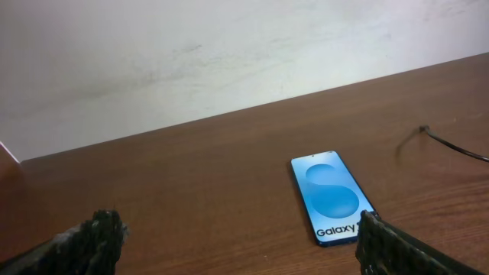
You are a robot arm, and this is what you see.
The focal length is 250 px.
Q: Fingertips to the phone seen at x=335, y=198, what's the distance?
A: approx. 9.7 in
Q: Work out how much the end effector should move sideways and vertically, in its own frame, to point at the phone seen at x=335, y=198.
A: right 4.5 in; down 5.2 in
